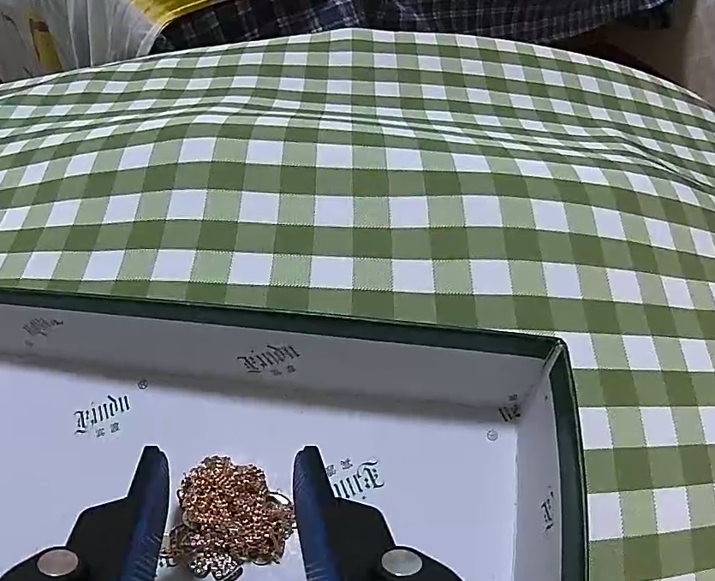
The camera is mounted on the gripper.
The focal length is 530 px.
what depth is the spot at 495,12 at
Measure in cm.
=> around 65.5 cm
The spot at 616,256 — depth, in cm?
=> around 19.9 cm
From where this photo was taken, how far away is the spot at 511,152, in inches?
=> around 9.1 in
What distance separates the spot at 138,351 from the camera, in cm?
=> around 14.6 cm
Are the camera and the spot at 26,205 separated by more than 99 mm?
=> yes
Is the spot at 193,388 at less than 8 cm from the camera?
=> no
